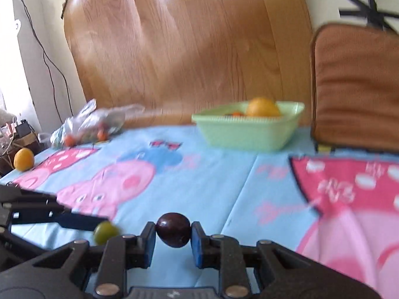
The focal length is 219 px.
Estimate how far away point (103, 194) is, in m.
0.281
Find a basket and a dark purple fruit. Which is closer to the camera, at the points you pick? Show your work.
Basket: pixel (247, 131), depth ~ 28.3 cm
Dark purple fruit: pixel (173, 229), depth ~ 13.1 cm
Depths: 13.1 < 28.3
Closer to the camera: dark purple fruit
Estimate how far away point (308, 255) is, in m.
0.125
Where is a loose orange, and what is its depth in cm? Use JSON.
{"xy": [24, 159], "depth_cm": 47.9}
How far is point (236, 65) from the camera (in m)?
0.425
